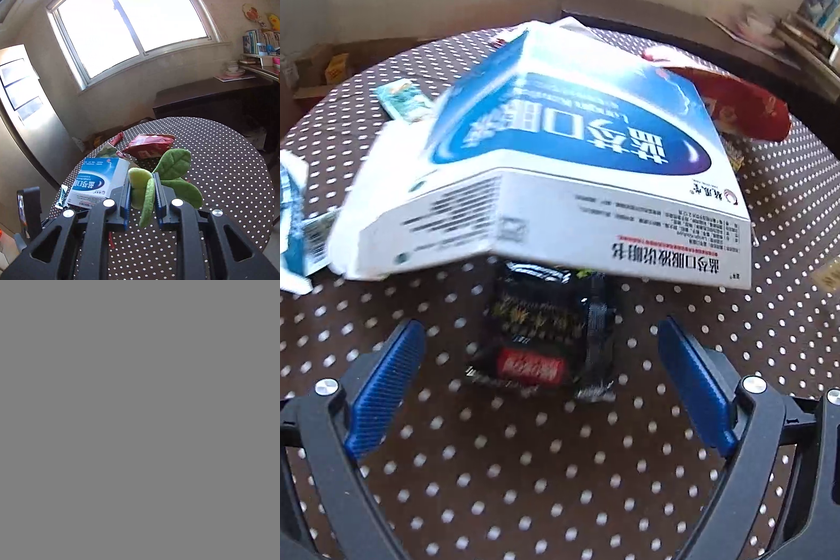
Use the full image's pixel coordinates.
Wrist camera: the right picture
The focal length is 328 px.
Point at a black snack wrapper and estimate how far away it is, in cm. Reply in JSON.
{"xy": [544, 334], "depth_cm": 11.7}
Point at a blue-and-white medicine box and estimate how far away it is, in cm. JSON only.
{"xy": [555, 159], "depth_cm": 9.8}
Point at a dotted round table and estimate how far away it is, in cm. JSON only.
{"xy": [539, 498], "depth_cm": 8.6}
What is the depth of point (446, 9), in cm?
92.6
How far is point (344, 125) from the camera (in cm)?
19.3
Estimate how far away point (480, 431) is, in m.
0.10
